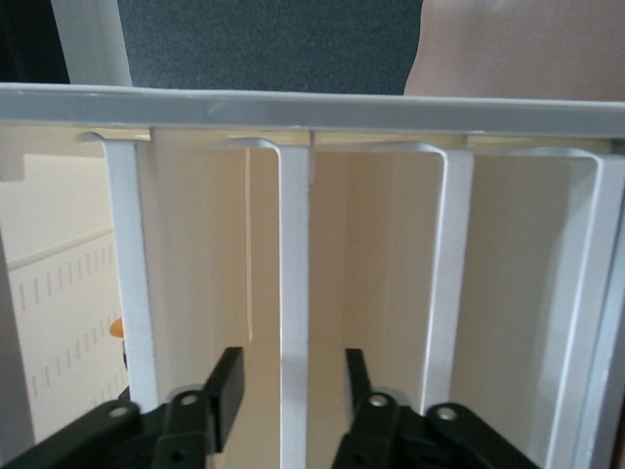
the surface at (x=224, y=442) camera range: 132 mm
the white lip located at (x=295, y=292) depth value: 152 mm
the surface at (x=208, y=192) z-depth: 214 mm
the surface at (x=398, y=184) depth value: 186 mm
